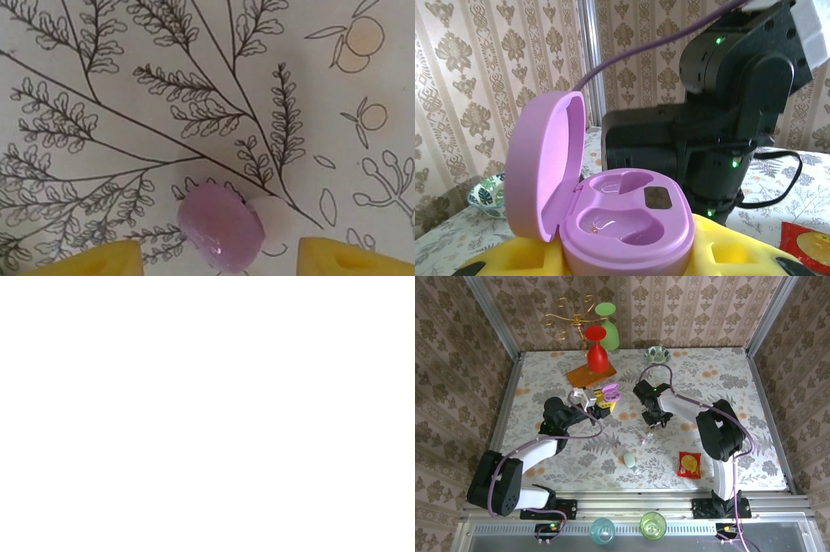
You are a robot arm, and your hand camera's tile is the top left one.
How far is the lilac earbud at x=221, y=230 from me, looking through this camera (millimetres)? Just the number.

115

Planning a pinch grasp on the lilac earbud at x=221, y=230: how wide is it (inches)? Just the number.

0.6

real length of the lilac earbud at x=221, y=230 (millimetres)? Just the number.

22

